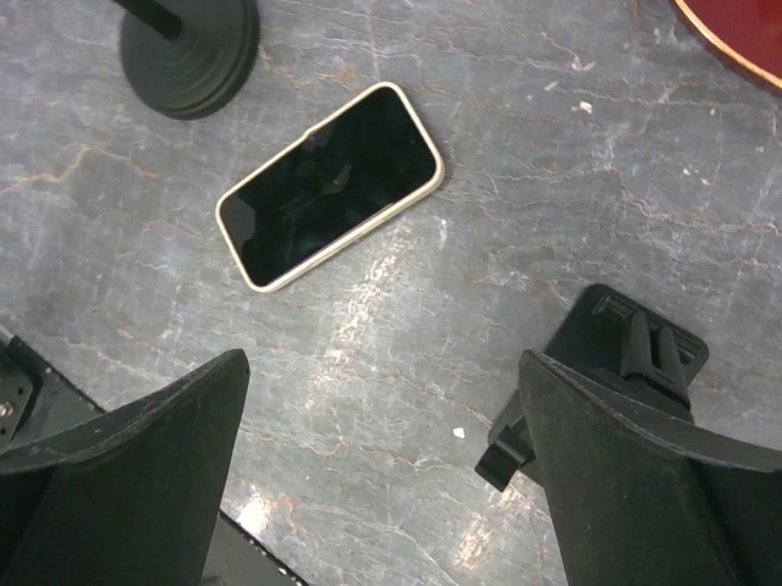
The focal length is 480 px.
the phone stand at (188, 51) left/right from fingers (mm; positive means right): -134
depth to the phone stand at (188, 51) (mm): 325
